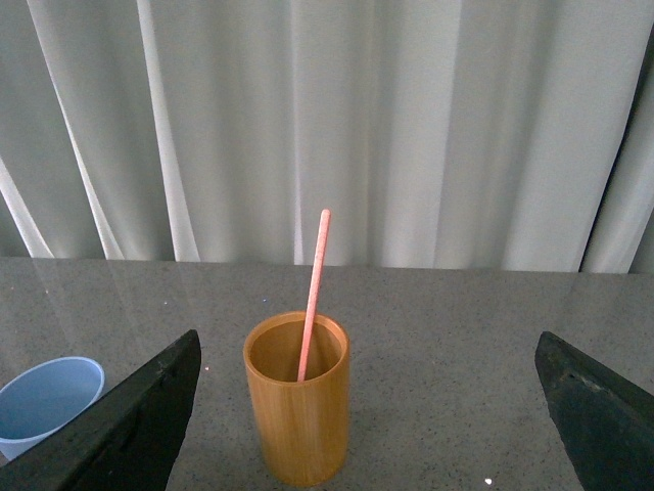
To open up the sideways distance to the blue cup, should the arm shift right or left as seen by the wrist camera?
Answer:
right
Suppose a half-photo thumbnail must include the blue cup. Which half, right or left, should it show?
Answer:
left
